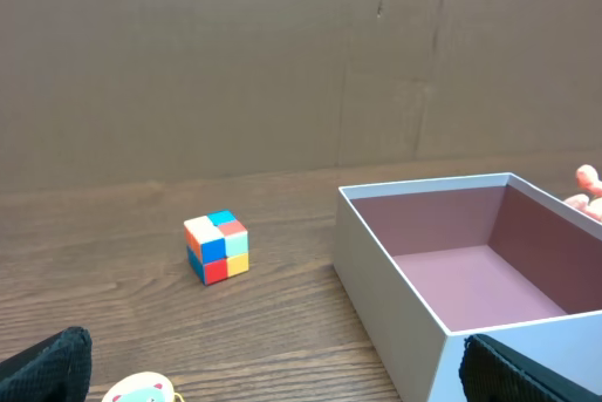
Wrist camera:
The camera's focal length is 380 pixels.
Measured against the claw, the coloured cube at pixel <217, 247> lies left.
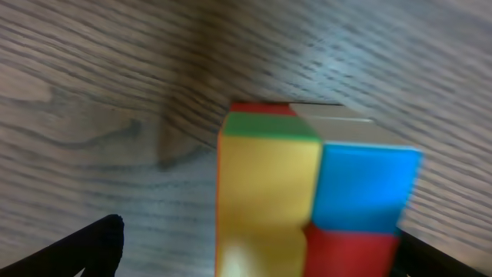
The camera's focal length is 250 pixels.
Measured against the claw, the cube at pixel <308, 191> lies right.
